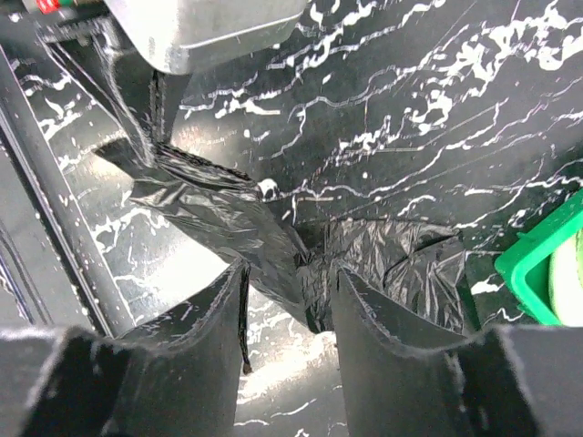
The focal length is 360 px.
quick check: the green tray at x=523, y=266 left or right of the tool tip The green tray at x=523, y=266? right.
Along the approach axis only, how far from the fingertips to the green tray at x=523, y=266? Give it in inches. 3.3 in or so.
